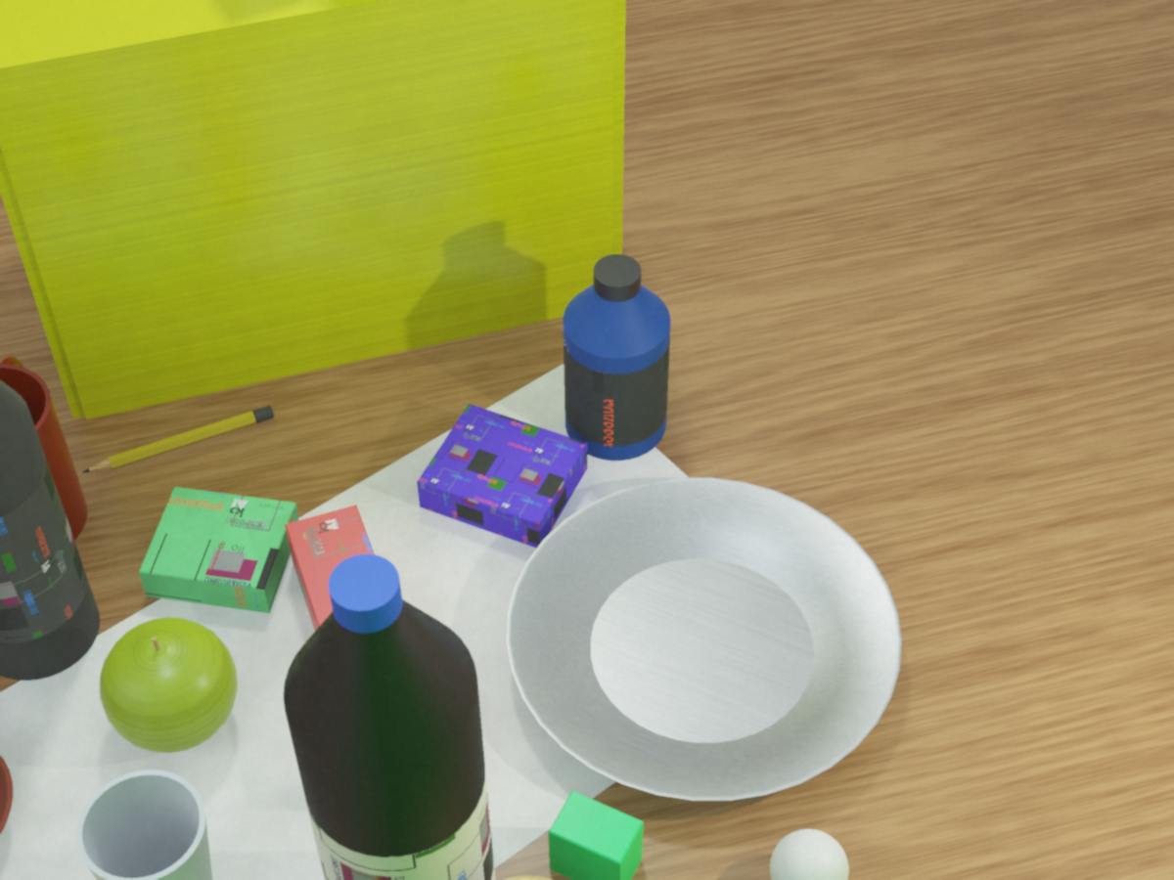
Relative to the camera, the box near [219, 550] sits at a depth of 45 inches.
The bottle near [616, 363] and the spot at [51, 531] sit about 14 inches from each other.
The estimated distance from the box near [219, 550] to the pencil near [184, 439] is 5 inches.
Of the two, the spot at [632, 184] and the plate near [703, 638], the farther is the spot at [632, 184].
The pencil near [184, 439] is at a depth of 48 inches.
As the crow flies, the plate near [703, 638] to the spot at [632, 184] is 17 inches.
